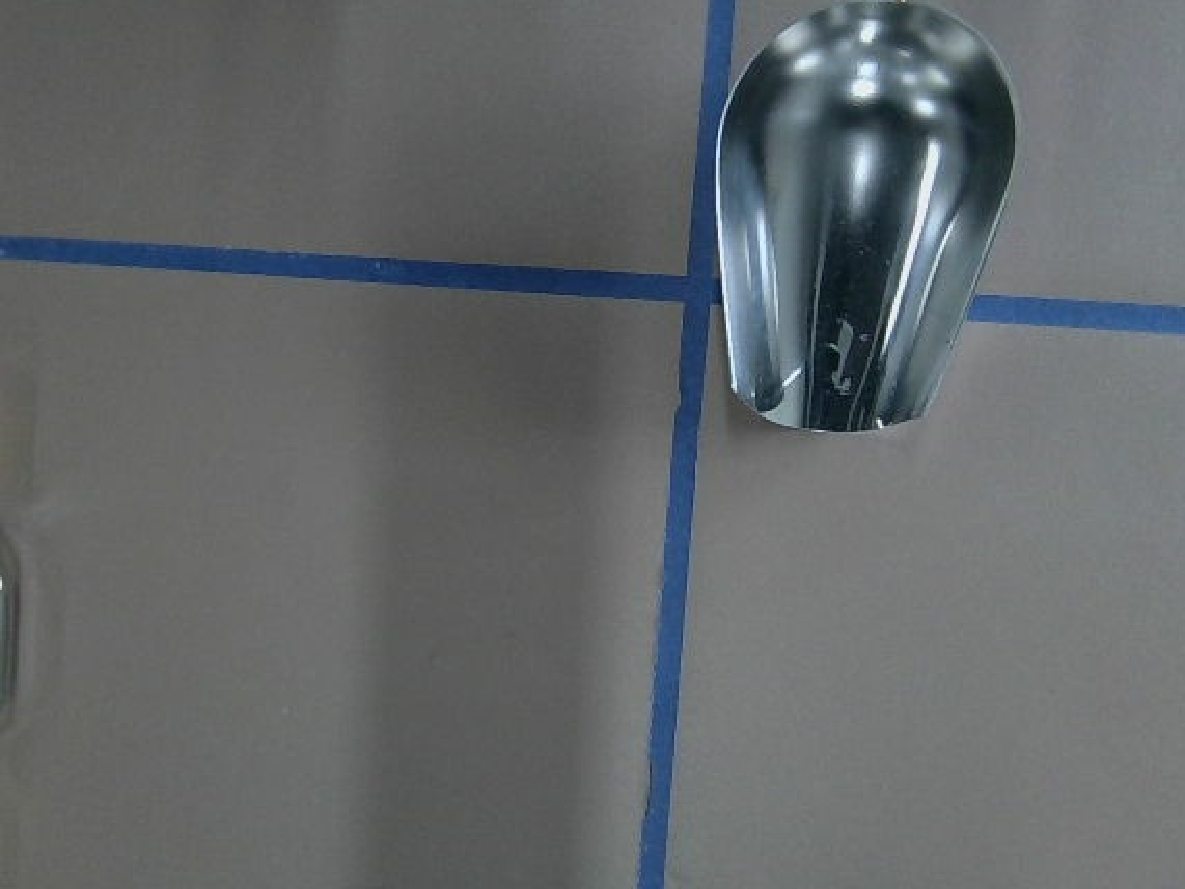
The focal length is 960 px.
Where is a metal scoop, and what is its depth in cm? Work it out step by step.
Pixel: (868, 125)
Edges: (719, 160), (1011, 160)
Size in the image = 1011 - 719 = 292 px
Physical size ≈ 9.4 cm
Depth = focal length · physical size / size in the image = 960 · 9.4 / 292 = 30.9 cm
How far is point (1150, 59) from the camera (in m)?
0.341
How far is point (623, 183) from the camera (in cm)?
36.5
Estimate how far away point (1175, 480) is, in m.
0.343
